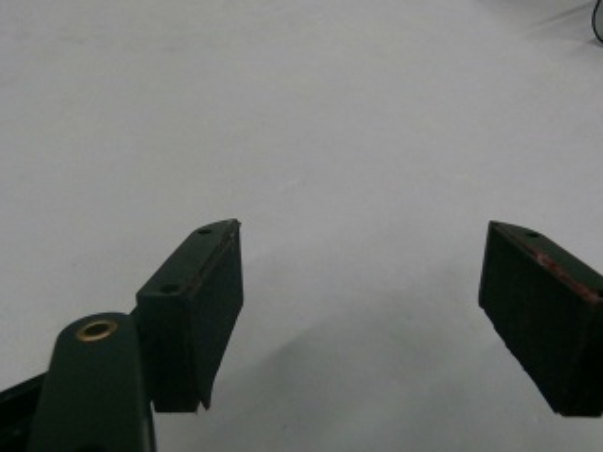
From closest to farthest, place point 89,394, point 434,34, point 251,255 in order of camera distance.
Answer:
1. point 89,394
2. point 251,255
3. point 434,34

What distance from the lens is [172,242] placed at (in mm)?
149

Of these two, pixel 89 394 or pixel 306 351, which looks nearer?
pixel 89 394

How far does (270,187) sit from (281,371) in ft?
0.243

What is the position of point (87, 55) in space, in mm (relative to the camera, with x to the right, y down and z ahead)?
(-123, -99, 242)

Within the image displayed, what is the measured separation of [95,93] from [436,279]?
0.192 m

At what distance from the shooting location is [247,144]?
0.594ft

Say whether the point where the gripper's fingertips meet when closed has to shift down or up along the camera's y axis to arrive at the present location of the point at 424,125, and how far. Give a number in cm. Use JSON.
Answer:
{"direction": "up", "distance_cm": 5.3}

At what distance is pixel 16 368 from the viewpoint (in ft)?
0.406

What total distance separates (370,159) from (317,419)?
10.3 cm

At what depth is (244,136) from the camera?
7.26 inches

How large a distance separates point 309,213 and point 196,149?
0.207 ft

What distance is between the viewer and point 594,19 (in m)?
0.210

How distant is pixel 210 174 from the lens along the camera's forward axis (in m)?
0.170

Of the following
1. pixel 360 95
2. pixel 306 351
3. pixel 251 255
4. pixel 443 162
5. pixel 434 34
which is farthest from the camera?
pixel 434 34

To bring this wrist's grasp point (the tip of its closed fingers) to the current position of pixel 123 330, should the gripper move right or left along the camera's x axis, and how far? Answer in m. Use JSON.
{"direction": "left", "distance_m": 0.044}

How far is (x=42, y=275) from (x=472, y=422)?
5.64 inches

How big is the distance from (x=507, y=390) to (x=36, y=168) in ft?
0.646

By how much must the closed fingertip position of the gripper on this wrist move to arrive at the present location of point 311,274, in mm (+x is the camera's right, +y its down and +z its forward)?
(-12, 8, 23)

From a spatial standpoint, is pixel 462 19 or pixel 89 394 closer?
pixel 89 394

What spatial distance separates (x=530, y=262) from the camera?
0.077 m

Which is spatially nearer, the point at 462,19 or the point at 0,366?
the point at 0,366

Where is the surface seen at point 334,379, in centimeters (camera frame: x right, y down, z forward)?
(0.9, 4.3, 11.3)

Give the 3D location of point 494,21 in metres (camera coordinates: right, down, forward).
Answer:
(0.117, -0.123, 0.239)

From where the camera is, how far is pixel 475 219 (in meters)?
0.145

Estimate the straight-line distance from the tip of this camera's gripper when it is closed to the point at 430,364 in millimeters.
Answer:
38

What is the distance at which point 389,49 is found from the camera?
224 mm
